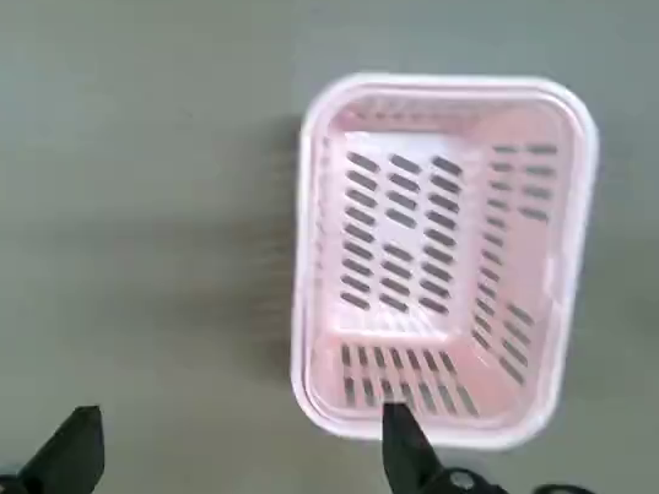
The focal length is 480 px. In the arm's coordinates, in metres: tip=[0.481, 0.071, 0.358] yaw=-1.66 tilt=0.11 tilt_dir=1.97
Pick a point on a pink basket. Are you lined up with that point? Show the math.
Pink basket: at (447, 186)
Where the gripper would land: (299, 236)
Gap right in the image ≈ 0.149 m
Gap up in the image ≈ 0.051 m
Image right, in the arm's axes = (cos(yaw), sin(yaw)) = (cos(-1.66), sin(-1.66)) = (-0.089, -0.996)
Image up, in the arm's axes = (-sin(yaw), cos(yaw)) = (0.996, -0.089)
Move = gap right × image right + gap up × image up = 0.149 × (-0.089, -0.996) + 0.051 × (0.996, -0.089) = (0.038, -0.153) m
New position = tip + move = (0.481, 0.071) + (0.038, -0.153) = (0.519, -0.082) m
Length of the move = √(0.038² + (-0.153)²) = 0.158 m
Lined up (within 0.02 m)? 0.158 ≥ 0.02, so no
